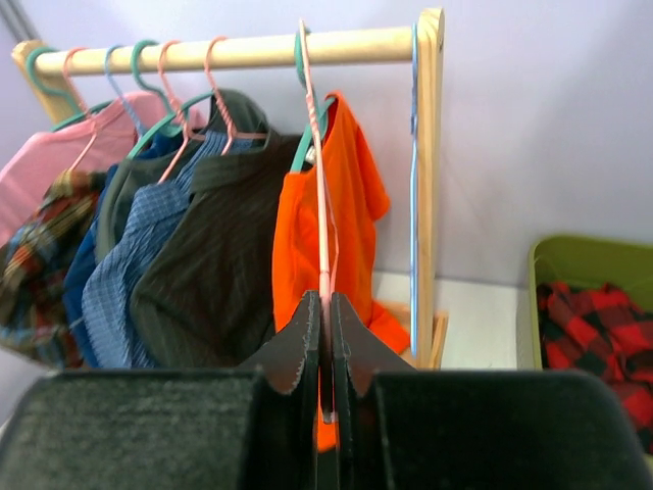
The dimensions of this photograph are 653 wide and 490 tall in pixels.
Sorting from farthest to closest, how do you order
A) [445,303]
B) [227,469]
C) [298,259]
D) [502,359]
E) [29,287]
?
1. [445,303]
2. [502,359]
3. [29,287]
4. [298,259]
5. [227,469]

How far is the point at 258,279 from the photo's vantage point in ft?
1.863

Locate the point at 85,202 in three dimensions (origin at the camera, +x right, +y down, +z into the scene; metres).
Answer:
(-0.328, -0.062, 0.529)

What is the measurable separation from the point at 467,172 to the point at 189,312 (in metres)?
0.518

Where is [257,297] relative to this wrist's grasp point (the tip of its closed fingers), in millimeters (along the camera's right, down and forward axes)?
(-104, 51, 433)

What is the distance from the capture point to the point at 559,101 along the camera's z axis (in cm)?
58.2

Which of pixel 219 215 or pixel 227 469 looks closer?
pixel 227 469

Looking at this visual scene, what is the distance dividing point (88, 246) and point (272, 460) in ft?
1.654

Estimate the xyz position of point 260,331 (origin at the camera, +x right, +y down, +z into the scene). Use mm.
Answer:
(-106, 125, 609)

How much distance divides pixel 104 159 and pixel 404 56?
46.1cm

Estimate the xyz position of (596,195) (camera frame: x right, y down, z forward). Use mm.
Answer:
(445, -90, 662)

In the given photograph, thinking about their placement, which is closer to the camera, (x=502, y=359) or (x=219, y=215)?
(x=219, y=215)

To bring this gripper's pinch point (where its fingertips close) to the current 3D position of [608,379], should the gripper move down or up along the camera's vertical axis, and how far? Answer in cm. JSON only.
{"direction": "down", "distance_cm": 16.7}

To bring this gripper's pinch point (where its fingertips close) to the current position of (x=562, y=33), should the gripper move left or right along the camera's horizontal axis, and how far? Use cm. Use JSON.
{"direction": "right", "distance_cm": 31.1}

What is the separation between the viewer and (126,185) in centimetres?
45.6

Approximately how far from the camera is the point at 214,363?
49.0 centimetres

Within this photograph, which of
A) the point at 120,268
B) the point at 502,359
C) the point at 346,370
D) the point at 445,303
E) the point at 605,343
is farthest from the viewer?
the point at 445,303

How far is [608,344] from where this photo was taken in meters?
0.581

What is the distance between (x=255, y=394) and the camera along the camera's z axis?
3.4 cm

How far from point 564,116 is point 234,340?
58.7 centimetres

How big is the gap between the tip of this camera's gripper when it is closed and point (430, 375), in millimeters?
116

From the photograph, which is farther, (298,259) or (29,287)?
(29,287)

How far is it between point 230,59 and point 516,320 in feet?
2.256

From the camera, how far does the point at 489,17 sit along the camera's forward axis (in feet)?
1.762

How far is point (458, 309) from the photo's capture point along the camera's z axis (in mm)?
821

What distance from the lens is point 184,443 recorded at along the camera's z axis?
30 millimetres

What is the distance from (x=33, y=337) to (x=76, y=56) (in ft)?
1.159
